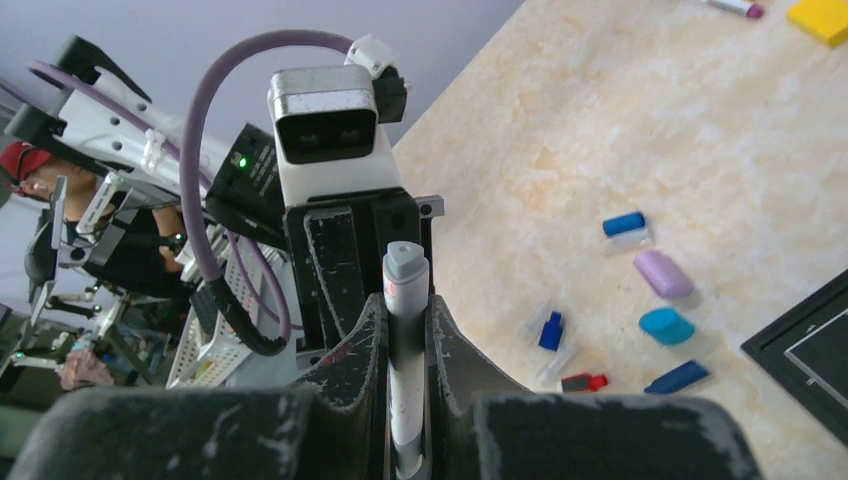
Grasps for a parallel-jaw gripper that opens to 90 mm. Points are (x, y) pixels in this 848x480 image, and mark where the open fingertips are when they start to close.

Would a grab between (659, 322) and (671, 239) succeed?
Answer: No

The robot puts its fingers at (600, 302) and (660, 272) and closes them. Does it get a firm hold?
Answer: No

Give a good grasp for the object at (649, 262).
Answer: [[640, 295], [691, 259]]

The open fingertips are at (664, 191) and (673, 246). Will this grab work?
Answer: No

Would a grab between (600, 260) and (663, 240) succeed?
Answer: No

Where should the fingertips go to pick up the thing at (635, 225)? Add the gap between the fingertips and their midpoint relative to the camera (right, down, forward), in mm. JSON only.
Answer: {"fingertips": [[601, 241], [656, 215]], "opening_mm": 49, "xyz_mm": [174, -12, 368]}

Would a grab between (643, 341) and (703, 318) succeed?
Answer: Yes

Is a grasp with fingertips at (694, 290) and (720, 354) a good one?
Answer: No

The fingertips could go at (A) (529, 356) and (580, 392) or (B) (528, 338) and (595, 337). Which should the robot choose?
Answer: B

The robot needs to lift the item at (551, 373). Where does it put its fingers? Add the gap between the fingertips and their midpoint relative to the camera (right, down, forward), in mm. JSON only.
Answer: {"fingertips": [[540, 391], [570, 307]], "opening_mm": 76, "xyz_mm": [112, 90, 369]}

